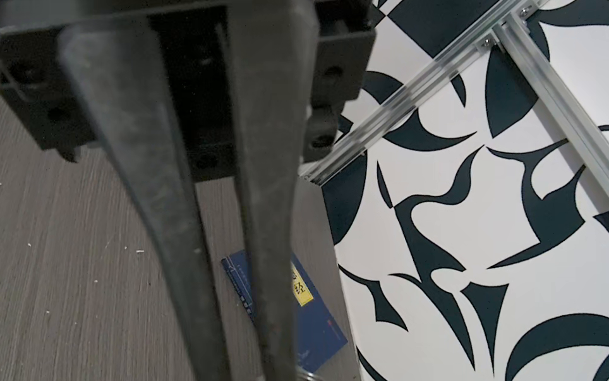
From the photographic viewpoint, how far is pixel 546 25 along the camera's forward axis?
673 millimetres

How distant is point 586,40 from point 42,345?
0.743 metres

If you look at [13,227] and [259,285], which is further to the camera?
[13,227]

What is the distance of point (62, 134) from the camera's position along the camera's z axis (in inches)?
4.86

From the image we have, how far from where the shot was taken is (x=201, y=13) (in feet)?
0.308

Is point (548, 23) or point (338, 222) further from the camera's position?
point (338, 222)

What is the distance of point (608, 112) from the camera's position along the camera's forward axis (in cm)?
57.4

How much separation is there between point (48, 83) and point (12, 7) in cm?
1.6

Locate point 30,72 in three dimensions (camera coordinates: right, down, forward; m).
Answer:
(-0.065, -0.026, 0.096)

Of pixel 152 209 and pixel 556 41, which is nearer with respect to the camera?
pixel 152 209

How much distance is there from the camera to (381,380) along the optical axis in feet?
2.194

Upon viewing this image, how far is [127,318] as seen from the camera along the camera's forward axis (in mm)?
434

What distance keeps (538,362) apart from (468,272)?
139mm

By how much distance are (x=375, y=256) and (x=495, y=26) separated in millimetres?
390

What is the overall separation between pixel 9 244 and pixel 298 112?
0.419m

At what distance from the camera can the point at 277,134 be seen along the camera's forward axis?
90mm

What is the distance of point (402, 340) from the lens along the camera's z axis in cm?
67.0

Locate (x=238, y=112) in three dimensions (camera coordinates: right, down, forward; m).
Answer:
(-0.015, -0.015, 0.090)

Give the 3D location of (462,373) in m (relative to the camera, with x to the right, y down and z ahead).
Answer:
(0.214, 0.238, 0.591)

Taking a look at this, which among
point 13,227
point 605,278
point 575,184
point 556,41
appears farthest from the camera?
point 556,41

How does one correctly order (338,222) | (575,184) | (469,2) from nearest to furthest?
(575,184) < (469,2) < (338,222)

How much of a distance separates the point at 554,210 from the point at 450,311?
7.33 inches

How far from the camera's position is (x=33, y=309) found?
37.3 cm
